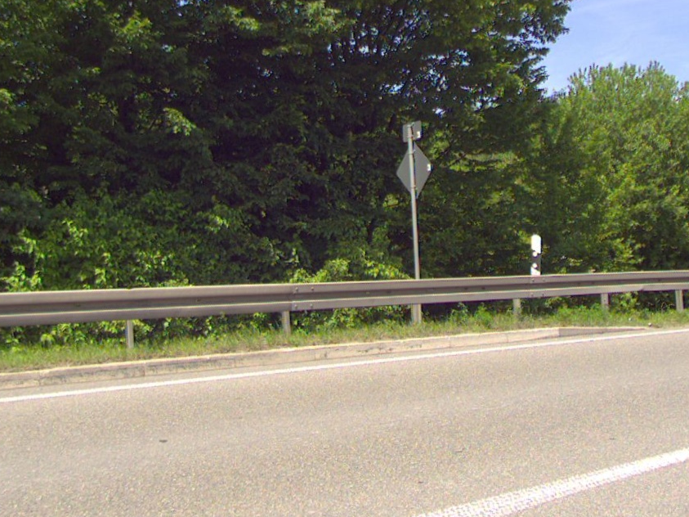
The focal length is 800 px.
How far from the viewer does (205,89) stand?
11969mm

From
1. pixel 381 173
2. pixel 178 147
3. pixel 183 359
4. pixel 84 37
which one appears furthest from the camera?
pixel 381 173

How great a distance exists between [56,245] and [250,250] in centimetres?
291

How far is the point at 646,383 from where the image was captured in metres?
7.85

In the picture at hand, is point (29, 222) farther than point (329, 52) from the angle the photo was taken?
No

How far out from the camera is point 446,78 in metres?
13.9

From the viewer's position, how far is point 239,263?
1205cm

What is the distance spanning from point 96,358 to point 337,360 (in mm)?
2519

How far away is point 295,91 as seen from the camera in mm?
12383

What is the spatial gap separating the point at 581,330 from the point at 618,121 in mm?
17504

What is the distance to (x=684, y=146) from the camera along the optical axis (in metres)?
27.1

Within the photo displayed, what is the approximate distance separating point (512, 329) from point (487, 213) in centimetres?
526

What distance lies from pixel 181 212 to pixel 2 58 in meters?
3.29

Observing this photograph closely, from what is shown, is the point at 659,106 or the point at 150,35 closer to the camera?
the point at 150,35

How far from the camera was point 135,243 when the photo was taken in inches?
426

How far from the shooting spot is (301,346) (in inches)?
346

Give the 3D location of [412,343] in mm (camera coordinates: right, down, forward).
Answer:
(780, 971, 9723)

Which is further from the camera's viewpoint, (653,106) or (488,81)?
(653,106)

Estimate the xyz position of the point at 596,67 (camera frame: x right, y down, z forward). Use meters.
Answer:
(9.11, -6.72, 30.18)

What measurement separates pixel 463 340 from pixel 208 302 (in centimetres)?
337

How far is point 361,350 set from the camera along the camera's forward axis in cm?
919

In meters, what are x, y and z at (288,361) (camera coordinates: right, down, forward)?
(-0.61, 1.03, 8.50)

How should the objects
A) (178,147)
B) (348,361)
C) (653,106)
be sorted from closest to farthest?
(348,361)
(178,147)
(653,106)
